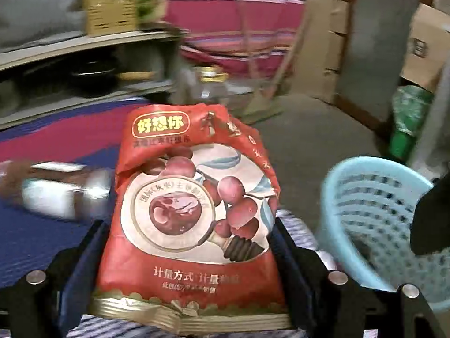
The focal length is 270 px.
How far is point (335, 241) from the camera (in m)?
0.232
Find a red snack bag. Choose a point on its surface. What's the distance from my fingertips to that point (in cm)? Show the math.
Where the fingertips would meet: pixel (185, 226), depth ≈ 13.1 cm
Red snack bag: pixel (186, 263), depth ≈ 9.4 cm
Ahead = object depth - fingertip depth = 9.4 - 13.1 = -3.7 cm
Right of the fingertips ≈ 0.0 cm
Down from the fingertips ≈ 0.4 cm
Total distance = √(ahead² + right² + down²) = √((-3.7)² + 0.0² + 0.4²) = 3.7 cm
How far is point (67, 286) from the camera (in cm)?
6.9
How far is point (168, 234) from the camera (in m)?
0.099
